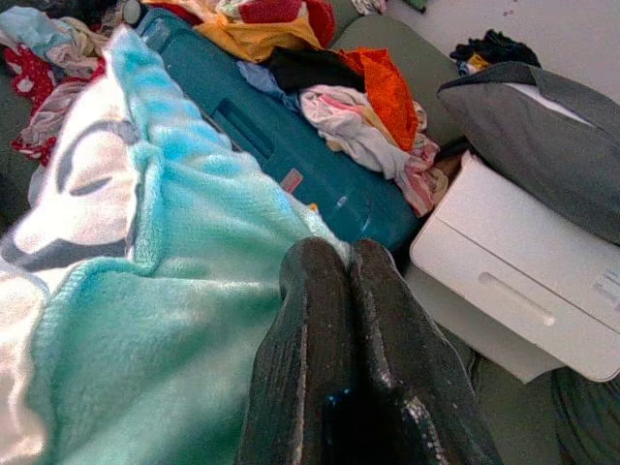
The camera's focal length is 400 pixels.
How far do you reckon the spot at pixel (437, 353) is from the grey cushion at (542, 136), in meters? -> Just about 0.613 m.
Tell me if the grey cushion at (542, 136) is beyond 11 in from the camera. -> yes
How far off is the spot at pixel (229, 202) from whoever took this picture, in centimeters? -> Estimated at 12.3 cm.
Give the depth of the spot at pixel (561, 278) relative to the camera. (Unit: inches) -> Somewhere near 24.7 in.
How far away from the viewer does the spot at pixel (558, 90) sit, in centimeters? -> 60.1 cm or so.
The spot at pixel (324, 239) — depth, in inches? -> I'd say 4.0 in.
